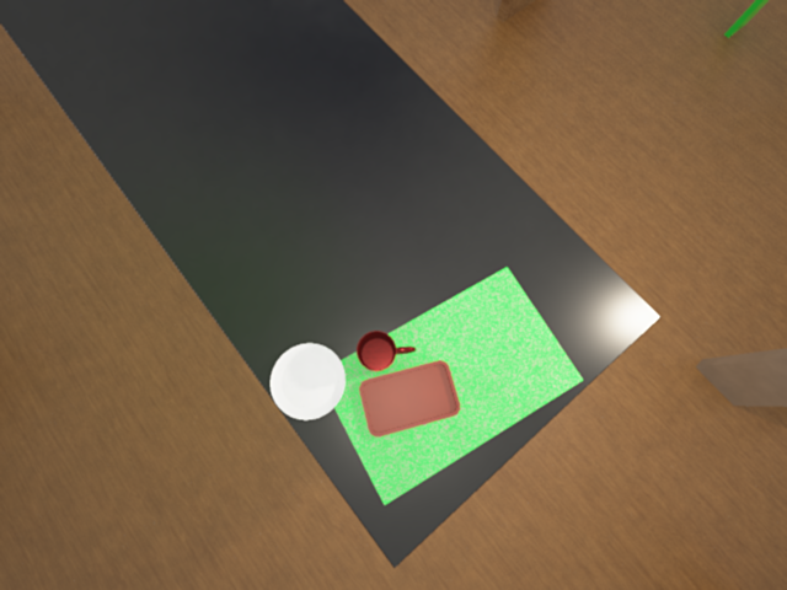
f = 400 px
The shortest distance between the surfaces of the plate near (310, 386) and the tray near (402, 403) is 1.1in.
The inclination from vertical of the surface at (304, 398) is 90°.
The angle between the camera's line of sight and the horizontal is 75°.
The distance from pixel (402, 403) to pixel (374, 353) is 4.2in.
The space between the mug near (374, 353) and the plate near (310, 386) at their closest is 1.4in.
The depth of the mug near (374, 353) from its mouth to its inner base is 2.2in.
